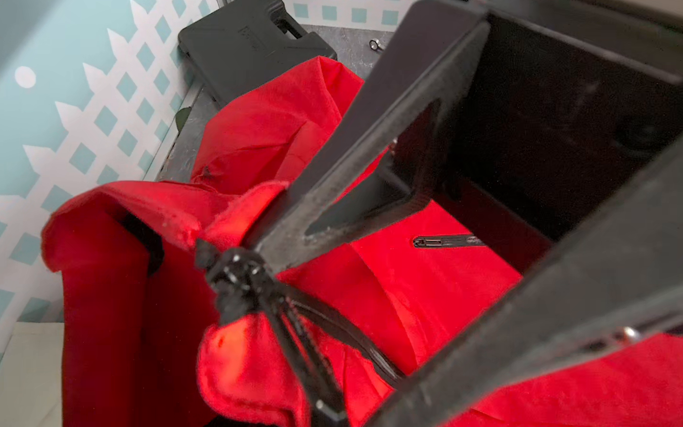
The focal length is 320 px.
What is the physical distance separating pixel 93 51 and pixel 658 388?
2.346 feet

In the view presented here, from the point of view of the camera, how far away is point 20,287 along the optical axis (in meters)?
0.332

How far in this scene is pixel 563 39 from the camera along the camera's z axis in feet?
0.229

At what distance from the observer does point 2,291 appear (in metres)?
0.314

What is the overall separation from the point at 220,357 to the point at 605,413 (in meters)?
0.414

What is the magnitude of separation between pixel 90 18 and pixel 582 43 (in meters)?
0.502

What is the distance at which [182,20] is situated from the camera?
520 mm

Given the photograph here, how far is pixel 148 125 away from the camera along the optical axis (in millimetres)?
488

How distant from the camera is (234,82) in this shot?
465 mm

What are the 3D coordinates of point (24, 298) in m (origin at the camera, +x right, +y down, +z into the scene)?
(-0.377, 0.096, 0.339)

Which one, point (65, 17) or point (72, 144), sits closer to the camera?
point (65, 17)

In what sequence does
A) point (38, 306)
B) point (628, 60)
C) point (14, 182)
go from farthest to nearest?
point (38, 306)
point (14, 182)
point (628, 60)

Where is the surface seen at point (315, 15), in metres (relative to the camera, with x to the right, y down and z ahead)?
(-0.055, -0.381, 0.635)

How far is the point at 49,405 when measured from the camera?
0.301 metres

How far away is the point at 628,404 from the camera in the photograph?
354 millimetres

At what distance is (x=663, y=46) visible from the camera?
6.7 centimetres

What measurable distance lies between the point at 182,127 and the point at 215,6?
276 mm

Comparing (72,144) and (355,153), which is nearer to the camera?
(355,153)

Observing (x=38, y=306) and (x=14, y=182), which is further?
(x=38, y=306)

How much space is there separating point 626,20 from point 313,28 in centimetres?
65.0

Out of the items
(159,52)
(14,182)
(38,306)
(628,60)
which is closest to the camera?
(628,60)

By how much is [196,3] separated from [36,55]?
12.68 inches

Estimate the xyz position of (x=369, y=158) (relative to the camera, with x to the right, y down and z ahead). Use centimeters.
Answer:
(0.6, -1.3, 7.8)
